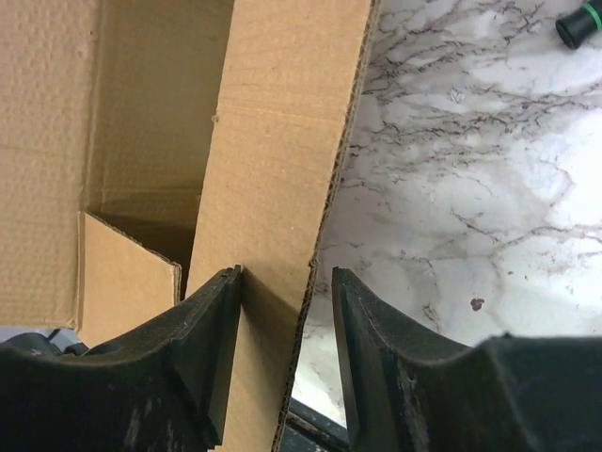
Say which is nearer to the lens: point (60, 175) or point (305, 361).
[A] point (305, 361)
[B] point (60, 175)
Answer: [B] point (60, 175)
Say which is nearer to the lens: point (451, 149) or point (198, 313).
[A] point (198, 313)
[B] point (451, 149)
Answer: [A] point (198, 313)
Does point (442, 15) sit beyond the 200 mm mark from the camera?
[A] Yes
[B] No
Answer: [A] Yes
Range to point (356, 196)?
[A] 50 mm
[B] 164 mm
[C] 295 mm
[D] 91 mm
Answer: [C] 295 mm
